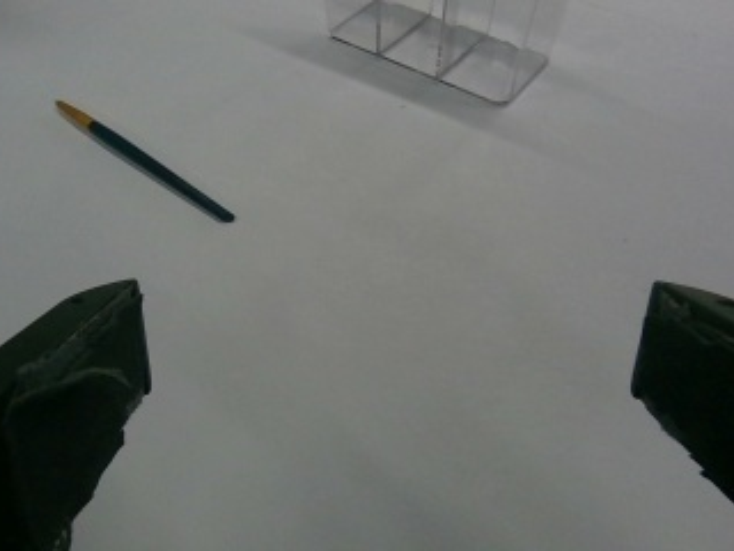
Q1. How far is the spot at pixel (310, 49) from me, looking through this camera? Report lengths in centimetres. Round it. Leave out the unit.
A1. 31

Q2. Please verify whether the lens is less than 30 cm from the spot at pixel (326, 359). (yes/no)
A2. yes

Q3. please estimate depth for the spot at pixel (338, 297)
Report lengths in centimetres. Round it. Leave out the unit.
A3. 21

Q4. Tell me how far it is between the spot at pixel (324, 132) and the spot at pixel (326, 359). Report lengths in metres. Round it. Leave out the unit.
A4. 0.13

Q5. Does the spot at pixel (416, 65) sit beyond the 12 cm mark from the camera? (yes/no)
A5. yes

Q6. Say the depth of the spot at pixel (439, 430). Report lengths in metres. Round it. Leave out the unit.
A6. 0.18

